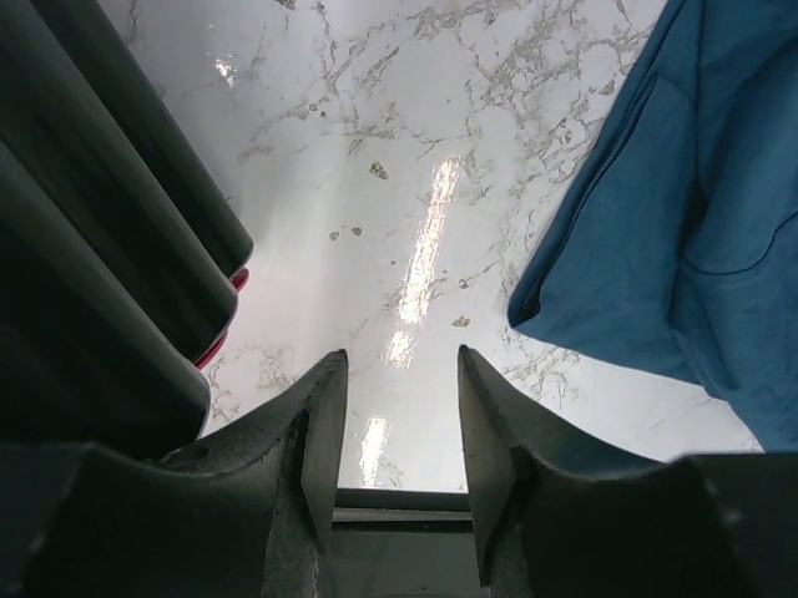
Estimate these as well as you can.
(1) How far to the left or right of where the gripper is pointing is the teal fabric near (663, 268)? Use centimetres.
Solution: Probably 16.2 centimetres right.
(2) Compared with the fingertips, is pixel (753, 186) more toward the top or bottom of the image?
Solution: Pixel (753, 186) is closer to the top edge than the fingertips.
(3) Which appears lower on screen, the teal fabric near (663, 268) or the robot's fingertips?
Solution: The robot's fingertips are lower in the picture.
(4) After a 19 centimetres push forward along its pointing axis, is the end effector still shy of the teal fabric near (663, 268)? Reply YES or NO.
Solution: NO
